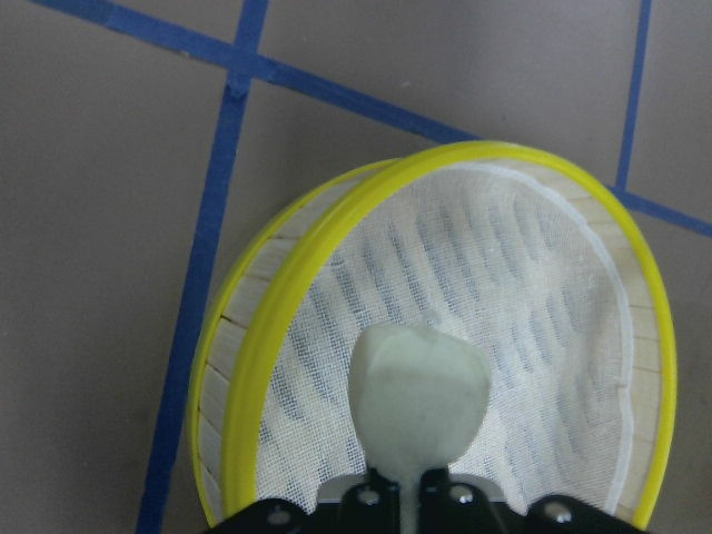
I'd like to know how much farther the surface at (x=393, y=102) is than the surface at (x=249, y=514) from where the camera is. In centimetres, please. Roughly 14.1cm.
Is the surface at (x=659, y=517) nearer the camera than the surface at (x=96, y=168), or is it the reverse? The surface at (x=96, y=168).
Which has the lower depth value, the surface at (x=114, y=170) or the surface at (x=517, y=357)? The surface at (x=114, y=170).
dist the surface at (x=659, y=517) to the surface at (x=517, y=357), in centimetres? Roughly 21.2cm.
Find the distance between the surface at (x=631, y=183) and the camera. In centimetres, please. Roughly 33.0cm.
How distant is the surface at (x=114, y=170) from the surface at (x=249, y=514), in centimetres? Roughly 14.1cm.
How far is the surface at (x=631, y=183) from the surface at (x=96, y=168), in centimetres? Roughly 30.6cm.
